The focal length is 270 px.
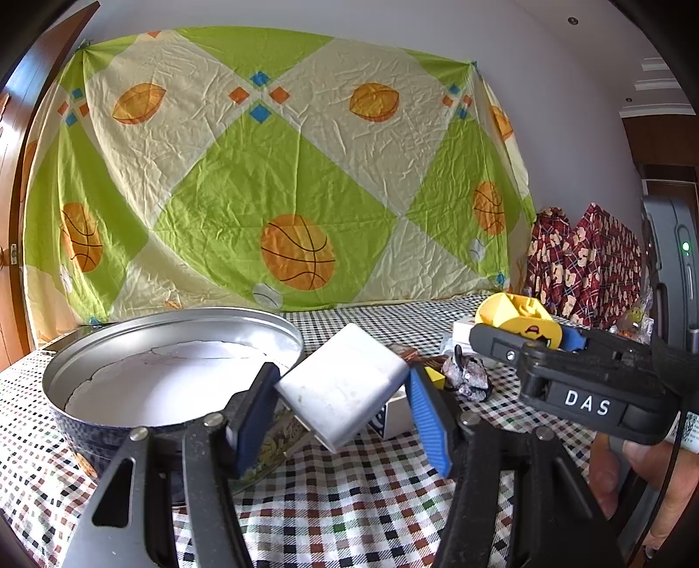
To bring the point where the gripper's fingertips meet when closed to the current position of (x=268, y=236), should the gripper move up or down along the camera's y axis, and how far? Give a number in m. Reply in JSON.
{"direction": "up", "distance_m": 0.159}

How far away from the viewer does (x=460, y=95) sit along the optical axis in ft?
1.901

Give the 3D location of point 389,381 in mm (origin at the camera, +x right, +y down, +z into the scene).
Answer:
(19, 34, 104)

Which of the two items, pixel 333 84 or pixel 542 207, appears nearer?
pixel 333 84

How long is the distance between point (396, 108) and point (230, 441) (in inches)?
28.47

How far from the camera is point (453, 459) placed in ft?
0.207

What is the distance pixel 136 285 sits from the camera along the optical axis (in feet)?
1.476

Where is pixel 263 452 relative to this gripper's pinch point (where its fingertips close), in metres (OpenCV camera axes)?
(-0.050, 0.063, 0.015)

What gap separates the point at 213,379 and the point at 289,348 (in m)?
0.095

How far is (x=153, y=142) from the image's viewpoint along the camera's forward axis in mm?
384

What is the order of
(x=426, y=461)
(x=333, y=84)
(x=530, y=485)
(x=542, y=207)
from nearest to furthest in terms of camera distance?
(x=530, y=485) < (x=426, y=461) < (x=333, y=84) < (x=542, y=207)

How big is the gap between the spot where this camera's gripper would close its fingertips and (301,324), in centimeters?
37.3

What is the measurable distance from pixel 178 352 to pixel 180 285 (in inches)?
9.37

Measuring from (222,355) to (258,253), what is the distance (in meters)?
0.253

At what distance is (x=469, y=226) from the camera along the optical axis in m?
0.656

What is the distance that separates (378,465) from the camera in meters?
0.160

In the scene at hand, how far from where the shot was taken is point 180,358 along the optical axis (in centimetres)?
30.3

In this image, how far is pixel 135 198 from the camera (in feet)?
1.332

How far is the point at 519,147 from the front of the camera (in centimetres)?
64.1

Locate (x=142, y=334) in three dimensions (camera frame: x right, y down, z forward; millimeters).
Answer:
(-272, 49, 288)

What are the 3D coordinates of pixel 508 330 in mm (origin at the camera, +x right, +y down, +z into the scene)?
(103, 19, 142)

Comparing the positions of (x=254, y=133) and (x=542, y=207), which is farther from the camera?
(x=542, y=207)

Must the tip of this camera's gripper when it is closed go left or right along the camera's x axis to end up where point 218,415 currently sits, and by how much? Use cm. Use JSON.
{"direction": "left", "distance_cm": 4.1}

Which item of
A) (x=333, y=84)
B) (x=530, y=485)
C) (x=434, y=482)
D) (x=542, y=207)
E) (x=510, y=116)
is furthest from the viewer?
(x=542, y=207)

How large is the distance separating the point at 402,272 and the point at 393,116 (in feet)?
1.295

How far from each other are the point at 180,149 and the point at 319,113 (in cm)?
30.8

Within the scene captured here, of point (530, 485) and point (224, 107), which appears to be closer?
point (530, 485)
